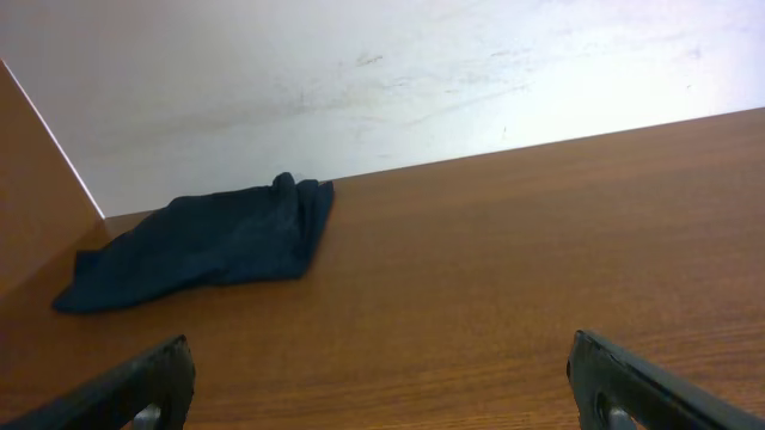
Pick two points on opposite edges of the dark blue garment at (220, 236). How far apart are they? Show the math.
Real span ≈ 33.4 cm
Edges: (76, 261), (327, 219)
Apparent span = sqrt((327 - 76)^2 + (261 - 219)^2) = 254 px
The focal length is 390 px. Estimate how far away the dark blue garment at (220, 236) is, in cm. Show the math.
Distance from the camera = focal length * real span / apparent span = 390 * 33.4 / 254 = 51.3 cm
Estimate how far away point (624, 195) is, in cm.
44.5
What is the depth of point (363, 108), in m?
0.585
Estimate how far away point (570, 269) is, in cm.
35.7
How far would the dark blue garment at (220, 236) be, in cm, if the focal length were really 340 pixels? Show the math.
Distance from the camera = focal length * real span / apparent span = 340 * 33.4 / 254 = 44.7 cm
